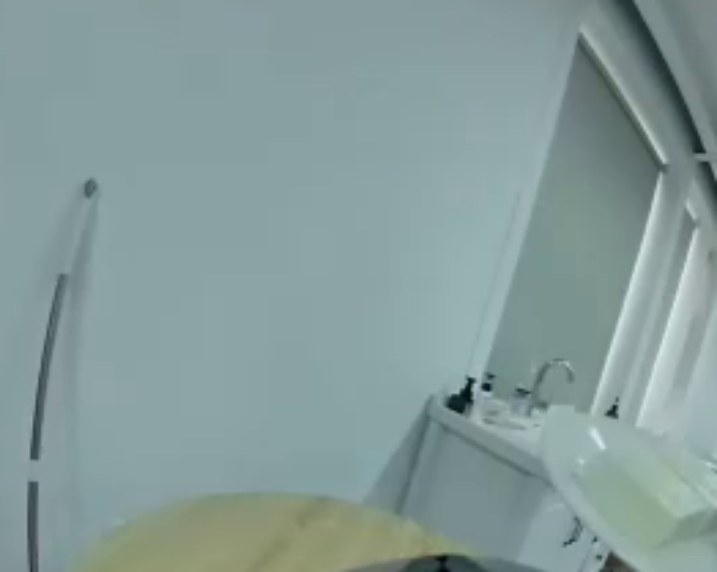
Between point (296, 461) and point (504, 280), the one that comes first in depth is point (296, 461).
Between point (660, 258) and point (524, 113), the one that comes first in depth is point (524, 113).
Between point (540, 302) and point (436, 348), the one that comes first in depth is point (436, 348).
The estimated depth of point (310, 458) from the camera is 1.1 meters.
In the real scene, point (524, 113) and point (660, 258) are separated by 1.7 meters, point to point.
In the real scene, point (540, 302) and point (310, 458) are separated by 1.2 meters, point to point.
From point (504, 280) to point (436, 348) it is 0.4 meters.
